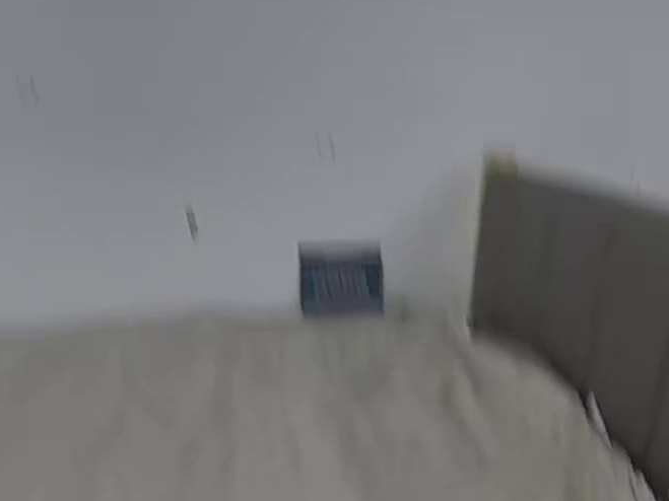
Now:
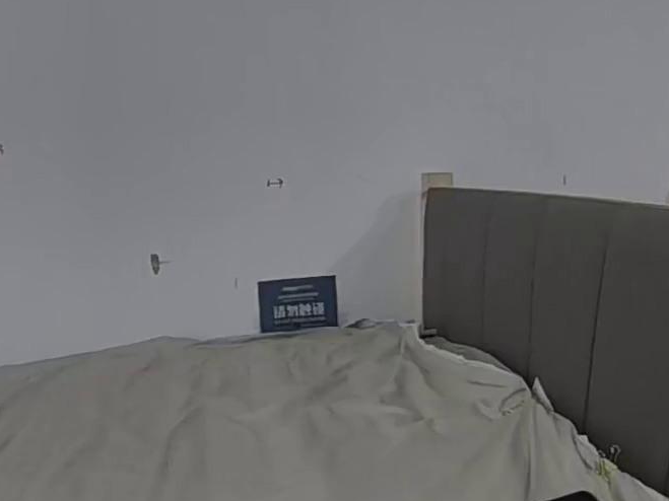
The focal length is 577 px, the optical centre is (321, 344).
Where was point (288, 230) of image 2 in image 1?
[336, 201]
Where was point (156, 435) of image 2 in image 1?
[181, 428]
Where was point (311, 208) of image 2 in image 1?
[361, 179]
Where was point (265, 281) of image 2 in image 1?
[305, 243]
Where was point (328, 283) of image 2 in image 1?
[373, 252]
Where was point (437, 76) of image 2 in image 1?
[506, 48]
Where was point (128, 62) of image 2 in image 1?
[173, 10]
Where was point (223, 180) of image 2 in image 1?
[270, 142]
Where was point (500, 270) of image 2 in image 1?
[565, 274]
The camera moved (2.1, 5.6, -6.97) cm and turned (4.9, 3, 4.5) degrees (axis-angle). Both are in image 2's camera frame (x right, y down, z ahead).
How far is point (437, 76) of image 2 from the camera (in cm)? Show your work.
Same point in image 1: (506, 48)
Lens distortion: too large to triangulate
Depth ≈ 120.9 cm
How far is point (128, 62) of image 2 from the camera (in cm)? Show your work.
Same point in image 1: (173, 10)
Lens distortion: too large to triangulate
Depth ≈ 107.5 cm
